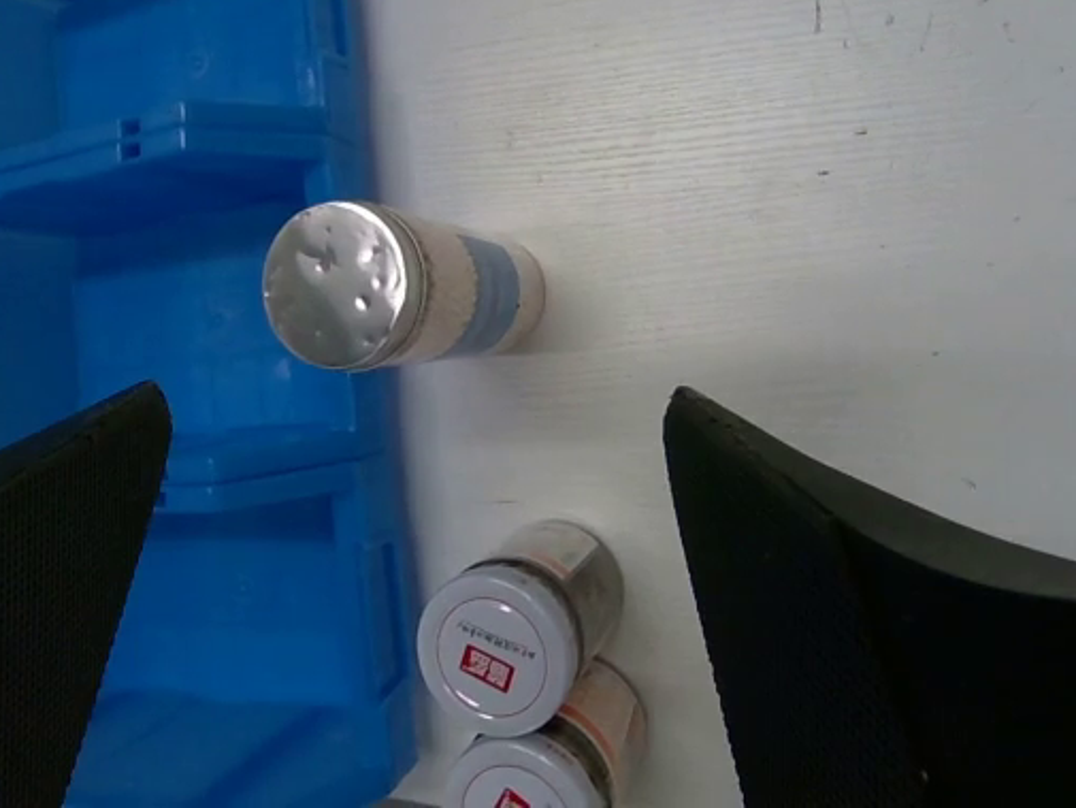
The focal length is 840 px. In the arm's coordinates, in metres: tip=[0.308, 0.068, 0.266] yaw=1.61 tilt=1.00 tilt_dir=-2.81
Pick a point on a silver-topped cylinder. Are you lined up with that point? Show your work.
Silver-topped cylinder: pixel (371, 286)
Where the gripper would land if lowered vertically: (666, 370)
Error right in the image ≈ -0.068 m
Error up in the image ≈ 0.029 m
Image right, in the arm's axes = (cos(yaw), sin(yaw)) = (cos(1.61), sin(1.61)) = (-0.039, 0.999)
Image up, in the arm's axes = (-sin(yaw), cos(yaw)) = (-0.999, -0.039)
Move = error right · image right + error up · image up = -0.068 · (-0.039, 0.999) + 0.029 · (-0.999, -0.039) = (-0.026, -0.069) m
Target = tip + move = (0.308, 0.068) + (-0.026, -0.069) = (0.282, -0.001) m
Length of the move = √((-0.026)² + (-0.069)²) = 0.074 m
Lined up (within 0.02 m)? 0.074 ≥ 0.02, so no
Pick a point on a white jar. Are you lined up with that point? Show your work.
White jar: pixel (514, 627)
Where the gripper would land if lowered vertically: (666, 370)
Error right in the image ≈ -0.040 m
Error up in the image ≈ -0.095 m
Image right, in the arm's axes = (cos(yaw), sin(yaw)) = (cos(1.61), sin(1.61)) = (-0.039, 0.999)
Image up, in the arm's axes = (-sin(yaw), cos(yaw)) = (-0.999, -0.039)
Move = error right · image right + error up · image up = -0.040 · (-0.039, 0.999) + (-0.095) · (-0.999, -0.039) = (0.096, -0.036) m
Target = tip + move = (0.308, 0.068) + (0.096, -0.036) = (0.404, 0.032) m
Length of the move = √(0.096² + (-0.036)²) = 0.103 m
Lined up (within 0.02 m)? 0.103 ≥ 0.02, so no
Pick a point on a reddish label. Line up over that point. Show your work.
Reddish label: pixel (484, 668)
Where the gripper would land if lowered vertically: (666, 370)
Error right in the image ≈ -0.051 m
Error up in the image ≈ -0.111 m
Image right, in the arm's axes = (cos(yaw), sin(yaw)) = (cos(1.61), sin(1.61)) = (-0.039, 0.999)
Image up, in the arm's axes = (-sin(yaw), cos(yaw)) = (-0.999, -0.039)
Move = error right · image right + error up · image up = -0.051 · (-0.039, 0.999) + (-0.111) · (-0.999, -0.039) = (0.113, -0.047) m
Target = tip + move = (0.308, 0.068) + (0.113, -0.047) = (0.421, 0.021) m
Length of the move = √(0.113² + (-0.047)²) = 0.122 m
Lined up to begin with (within 0.02 m)? 0.122 ≥ 0.02, so no
